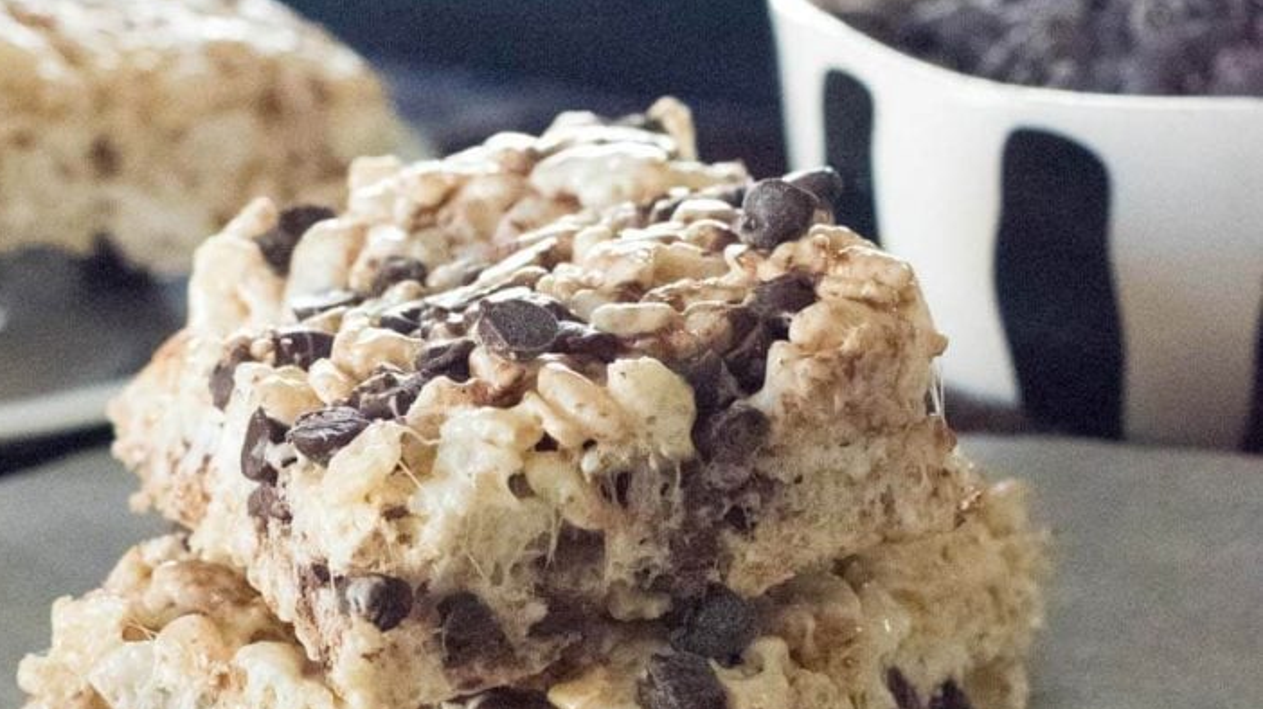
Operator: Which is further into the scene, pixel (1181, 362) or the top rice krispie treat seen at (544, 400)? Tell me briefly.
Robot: Pixel (1181, 362) is the more distant one.
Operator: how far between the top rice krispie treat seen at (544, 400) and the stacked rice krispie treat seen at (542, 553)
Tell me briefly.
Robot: Around 0.5 inches, point to point.
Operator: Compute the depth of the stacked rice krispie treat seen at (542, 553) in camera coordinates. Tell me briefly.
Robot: Close to 12.3 inches.
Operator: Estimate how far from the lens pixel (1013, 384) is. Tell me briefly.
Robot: I'd say 16.0 inches.
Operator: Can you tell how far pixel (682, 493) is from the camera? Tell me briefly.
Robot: It's 12.4 inches away.
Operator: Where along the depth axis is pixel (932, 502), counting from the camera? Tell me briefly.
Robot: 12.8 inches or so.
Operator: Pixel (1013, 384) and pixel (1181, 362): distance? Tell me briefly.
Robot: Roughly 0.8 inches.
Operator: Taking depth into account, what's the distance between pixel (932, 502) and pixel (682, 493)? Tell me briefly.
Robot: I'd say 0.9 inches.
